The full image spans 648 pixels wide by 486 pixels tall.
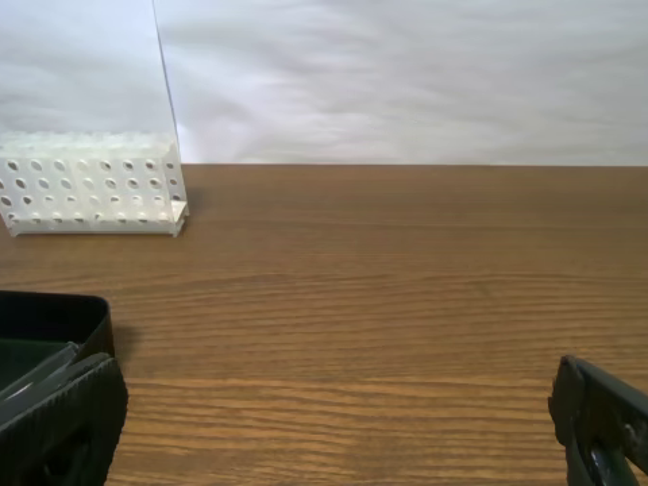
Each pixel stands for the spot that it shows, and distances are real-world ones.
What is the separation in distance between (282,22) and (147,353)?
414 millimetres

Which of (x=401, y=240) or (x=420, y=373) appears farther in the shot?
(x=401, y=240)

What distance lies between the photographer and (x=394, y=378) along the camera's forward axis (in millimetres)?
312

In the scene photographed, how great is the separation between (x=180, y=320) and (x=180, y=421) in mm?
99

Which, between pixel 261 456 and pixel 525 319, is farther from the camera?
pixel 525 319

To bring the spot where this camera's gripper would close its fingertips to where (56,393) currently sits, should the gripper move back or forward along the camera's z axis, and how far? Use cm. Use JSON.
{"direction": "back", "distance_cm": 1.8}

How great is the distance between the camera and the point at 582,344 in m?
0.336

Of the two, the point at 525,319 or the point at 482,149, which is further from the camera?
the point at 482,149

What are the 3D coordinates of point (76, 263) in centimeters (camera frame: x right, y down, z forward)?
(-24.2, 2.1, 43.8)

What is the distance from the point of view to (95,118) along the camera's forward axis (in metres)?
0.606

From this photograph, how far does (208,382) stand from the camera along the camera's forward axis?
311mm

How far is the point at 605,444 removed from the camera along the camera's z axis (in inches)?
3.08

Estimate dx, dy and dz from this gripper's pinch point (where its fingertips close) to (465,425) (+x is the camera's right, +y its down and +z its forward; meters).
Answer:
(0.087, 0.086, 0.179)

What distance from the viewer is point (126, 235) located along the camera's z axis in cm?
48.1

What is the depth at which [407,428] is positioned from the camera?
278mm

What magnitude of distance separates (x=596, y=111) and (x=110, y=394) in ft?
2.217

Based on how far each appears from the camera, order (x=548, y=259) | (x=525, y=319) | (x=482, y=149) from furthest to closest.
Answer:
1. (x=482, y=149)
2. (x=548, y=259)
3. (x=525, y=319)

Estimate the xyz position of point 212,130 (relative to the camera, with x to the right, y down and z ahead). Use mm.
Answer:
(-153, -155, 615)

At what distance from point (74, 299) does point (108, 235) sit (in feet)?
0.573

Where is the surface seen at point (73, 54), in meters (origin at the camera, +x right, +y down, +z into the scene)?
(-0.315, -0.237, 0.563)

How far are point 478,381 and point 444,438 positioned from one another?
5.6cm

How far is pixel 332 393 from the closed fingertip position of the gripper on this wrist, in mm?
214

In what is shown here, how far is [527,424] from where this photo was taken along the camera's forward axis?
278 mm

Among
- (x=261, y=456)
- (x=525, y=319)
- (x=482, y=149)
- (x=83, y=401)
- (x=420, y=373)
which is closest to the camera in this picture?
(x=83, y=401)

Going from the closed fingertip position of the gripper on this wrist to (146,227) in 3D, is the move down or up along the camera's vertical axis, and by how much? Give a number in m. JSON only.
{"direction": "up", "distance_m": 0.048}

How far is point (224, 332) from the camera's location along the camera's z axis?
13.93 inches

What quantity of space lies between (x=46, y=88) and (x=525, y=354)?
2.107 ft
